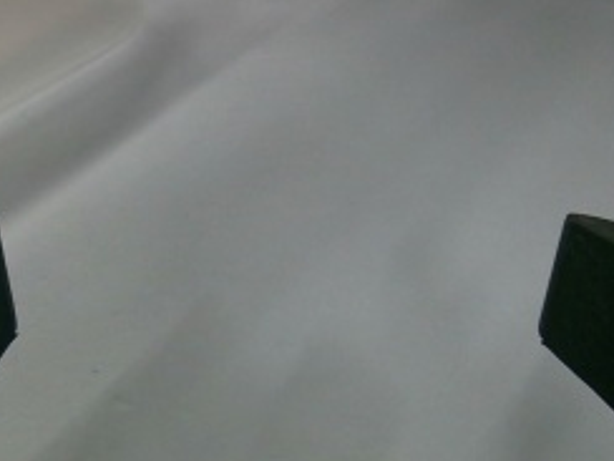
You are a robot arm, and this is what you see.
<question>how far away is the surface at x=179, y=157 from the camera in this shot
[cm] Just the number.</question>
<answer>16.0</answer>
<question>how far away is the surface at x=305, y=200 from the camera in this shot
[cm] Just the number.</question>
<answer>15.4</answer>
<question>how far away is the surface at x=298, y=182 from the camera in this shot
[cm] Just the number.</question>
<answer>15.8</answer>
